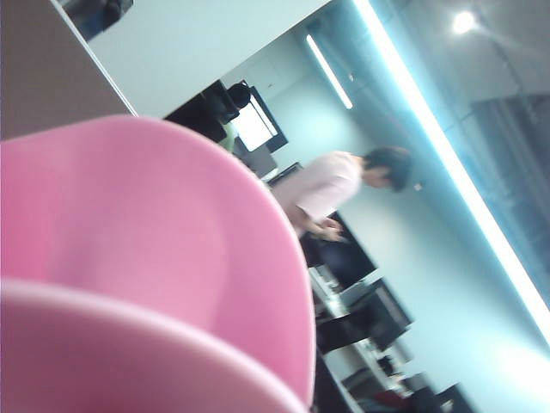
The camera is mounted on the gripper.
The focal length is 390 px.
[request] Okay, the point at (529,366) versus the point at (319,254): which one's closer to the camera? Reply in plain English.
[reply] I'd say the point at (319,254).
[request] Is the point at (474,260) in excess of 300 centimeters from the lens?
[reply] yep
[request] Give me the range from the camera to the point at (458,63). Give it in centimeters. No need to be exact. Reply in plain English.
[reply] Roughly 350 centimeters from the viewpoint.
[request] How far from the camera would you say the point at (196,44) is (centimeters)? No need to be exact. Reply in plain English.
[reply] Its depth is about 209 centimeters.
